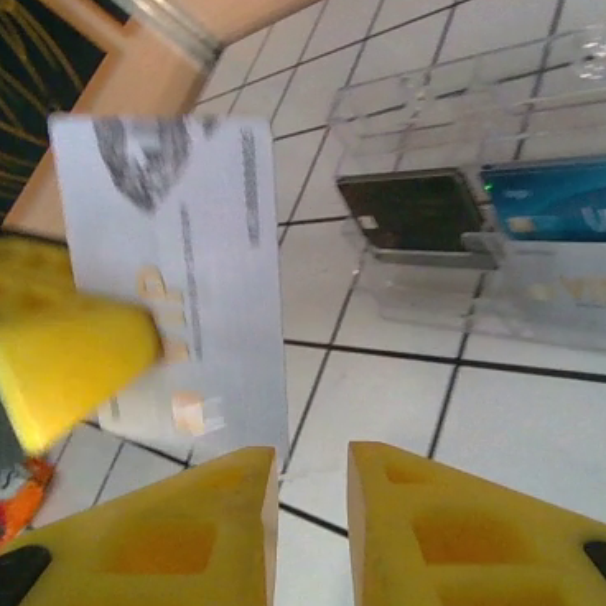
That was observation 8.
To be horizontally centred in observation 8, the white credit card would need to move right.
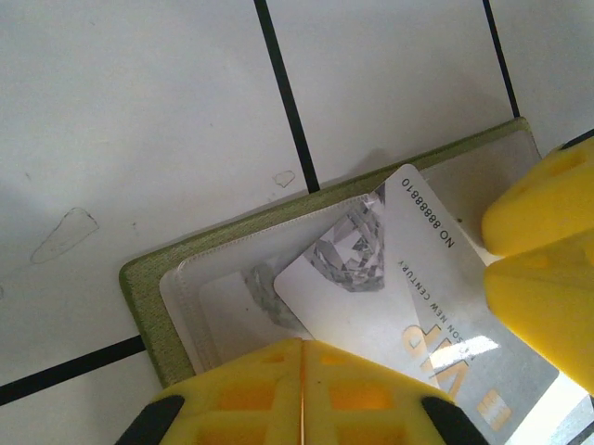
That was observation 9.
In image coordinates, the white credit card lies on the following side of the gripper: right.
